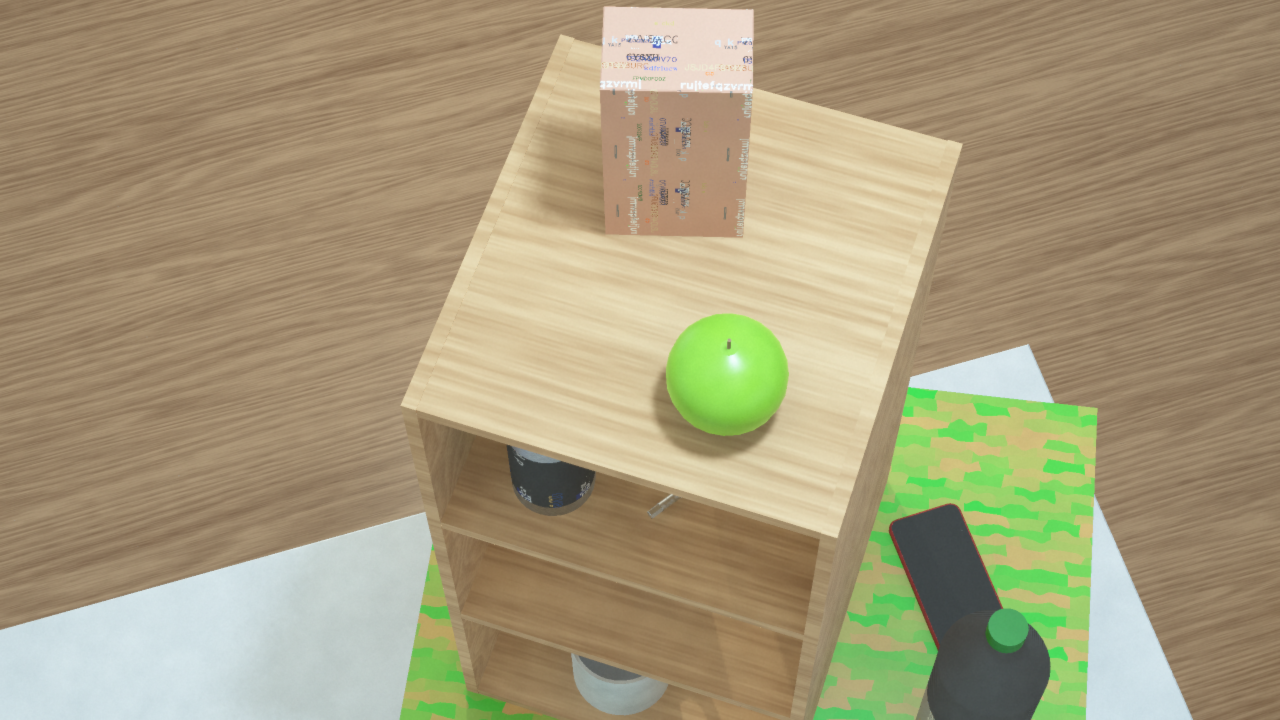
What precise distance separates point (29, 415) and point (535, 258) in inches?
66.98

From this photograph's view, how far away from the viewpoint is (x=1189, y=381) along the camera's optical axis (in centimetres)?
302.2

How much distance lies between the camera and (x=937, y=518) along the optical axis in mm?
2016

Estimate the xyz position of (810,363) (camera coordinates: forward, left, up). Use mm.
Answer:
(1460, -113, -2)

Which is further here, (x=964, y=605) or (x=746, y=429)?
(x=964, y=605)

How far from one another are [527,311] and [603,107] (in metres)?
0.17

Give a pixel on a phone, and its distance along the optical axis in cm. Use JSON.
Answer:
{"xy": [943, 567], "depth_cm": 199.3}

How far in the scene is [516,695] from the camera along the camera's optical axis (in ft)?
6.36

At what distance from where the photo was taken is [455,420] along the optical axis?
144.2 centimetres

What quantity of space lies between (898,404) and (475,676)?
450mm

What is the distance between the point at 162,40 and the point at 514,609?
1.78 m

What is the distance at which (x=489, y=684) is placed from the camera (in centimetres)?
194.2

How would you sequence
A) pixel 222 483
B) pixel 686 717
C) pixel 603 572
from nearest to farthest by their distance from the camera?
pixel 603 572, pixel 686 717, pixel 222 483

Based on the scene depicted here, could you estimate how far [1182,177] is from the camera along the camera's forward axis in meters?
3.18

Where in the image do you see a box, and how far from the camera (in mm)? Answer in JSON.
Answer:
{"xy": [676, 120], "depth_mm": 1380}

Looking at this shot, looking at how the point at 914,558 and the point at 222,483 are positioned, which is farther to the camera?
the point at 222,483

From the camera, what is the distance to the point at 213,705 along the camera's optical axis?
1.95 metres

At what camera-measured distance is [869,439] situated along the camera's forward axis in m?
1.45

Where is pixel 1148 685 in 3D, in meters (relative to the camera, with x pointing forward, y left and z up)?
(1.949, -0.452, -0.289)
